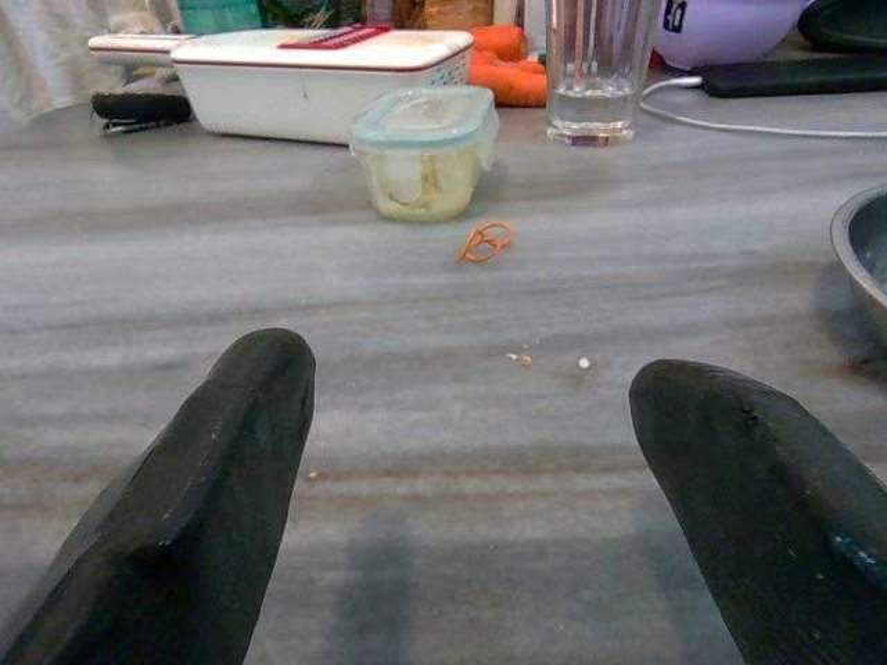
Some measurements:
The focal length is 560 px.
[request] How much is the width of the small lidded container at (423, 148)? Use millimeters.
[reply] 70 millimeters
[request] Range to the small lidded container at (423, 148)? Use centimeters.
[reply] 24.8 centimeters
